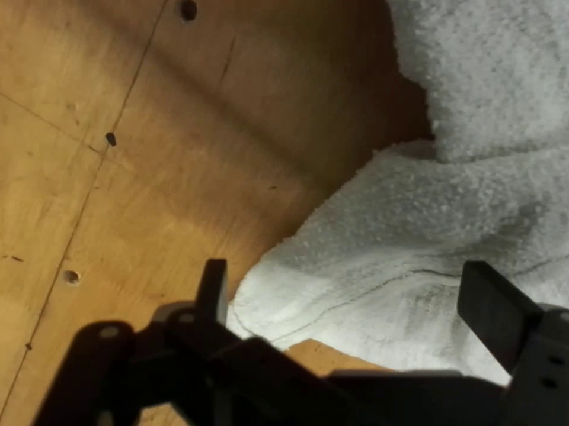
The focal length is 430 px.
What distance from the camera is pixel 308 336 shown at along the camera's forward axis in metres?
0.217

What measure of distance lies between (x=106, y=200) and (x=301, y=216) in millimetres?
100

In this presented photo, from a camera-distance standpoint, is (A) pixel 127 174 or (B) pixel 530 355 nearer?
(B) pixel 530 355

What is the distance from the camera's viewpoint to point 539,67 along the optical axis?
15.9 cm

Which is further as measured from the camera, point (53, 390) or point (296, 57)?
point (296, 57)

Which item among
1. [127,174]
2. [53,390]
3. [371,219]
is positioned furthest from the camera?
[127,174]

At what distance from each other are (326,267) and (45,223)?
15.4 centimetres

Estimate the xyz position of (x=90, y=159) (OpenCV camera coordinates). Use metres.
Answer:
(-0.096, -0.027, 0.211)

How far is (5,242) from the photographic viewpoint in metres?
0.240

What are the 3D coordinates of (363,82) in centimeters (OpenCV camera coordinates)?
(3.1, -5.3, 17.7)

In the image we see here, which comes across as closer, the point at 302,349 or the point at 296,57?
the point at 296,57

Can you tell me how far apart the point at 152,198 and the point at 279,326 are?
3.51 inches

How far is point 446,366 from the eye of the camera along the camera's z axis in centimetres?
21.3

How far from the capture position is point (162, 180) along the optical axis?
0.685 feet

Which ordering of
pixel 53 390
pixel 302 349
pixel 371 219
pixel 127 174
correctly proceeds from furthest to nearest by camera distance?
1. pixel 302 349
2. pixel 127 174
3. pixel 371 219
4. pixel 53 390

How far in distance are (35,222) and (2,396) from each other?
0.498 feet

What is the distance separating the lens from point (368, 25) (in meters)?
0.169

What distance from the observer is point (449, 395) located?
0.091 metres

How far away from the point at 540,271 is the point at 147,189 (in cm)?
17.6

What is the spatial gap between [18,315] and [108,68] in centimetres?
16.9

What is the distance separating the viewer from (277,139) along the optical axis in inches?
7.57

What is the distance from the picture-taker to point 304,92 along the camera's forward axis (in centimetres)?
18.2

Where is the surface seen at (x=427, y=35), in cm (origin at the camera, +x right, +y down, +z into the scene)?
(4.7, -5.8, 14.5)
